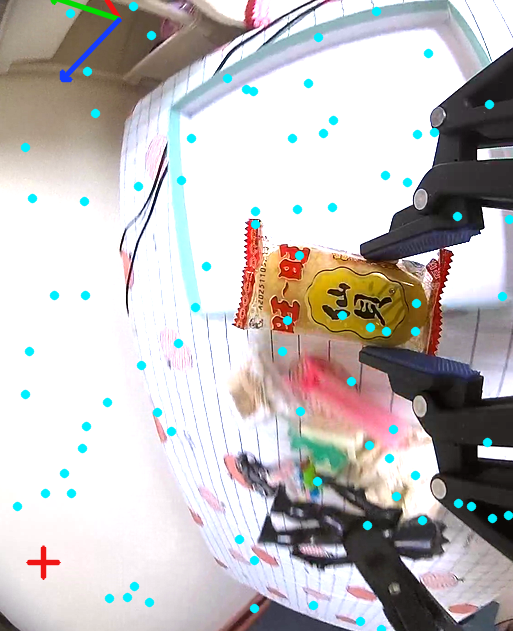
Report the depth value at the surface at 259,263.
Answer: 11.0 cm
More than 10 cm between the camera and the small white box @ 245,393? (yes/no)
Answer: Yes
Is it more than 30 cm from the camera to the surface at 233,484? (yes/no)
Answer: Yes
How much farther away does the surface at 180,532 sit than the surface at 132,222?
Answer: 19.4 cm
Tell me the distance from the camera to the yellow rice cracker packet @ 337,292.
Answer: 10.0 cm
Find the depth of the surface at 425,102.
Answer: 12.6 cm
